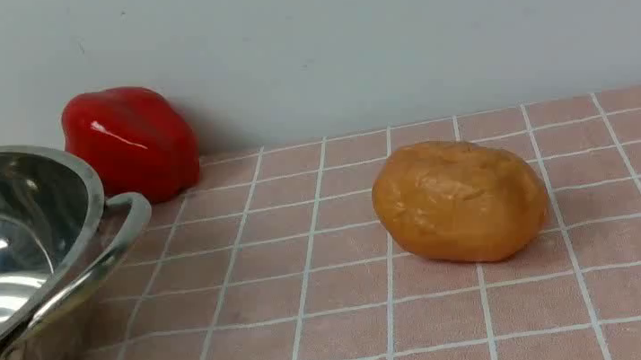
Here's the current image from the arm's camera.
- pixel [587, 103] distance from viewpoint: 49.9cm
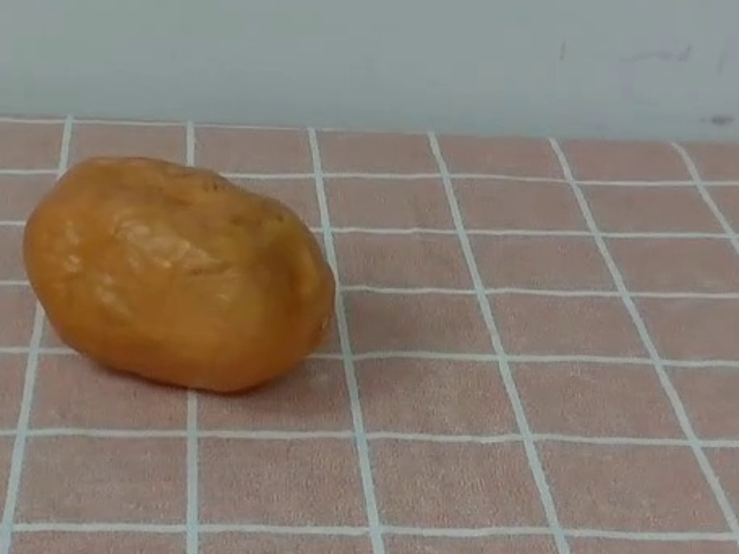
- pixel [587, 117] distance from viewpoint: 53.9cm
